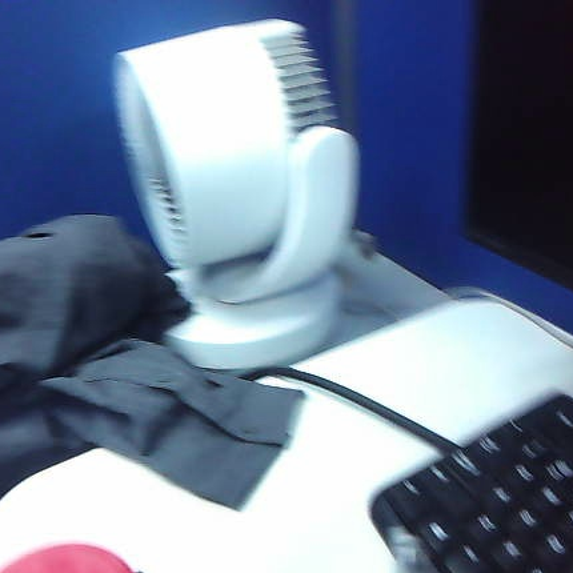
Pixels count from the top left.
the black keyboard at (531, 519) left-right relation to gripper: right
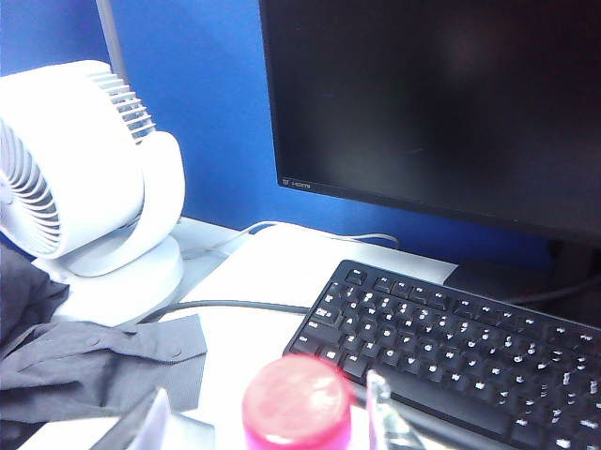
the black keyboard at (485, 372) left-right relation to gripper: right
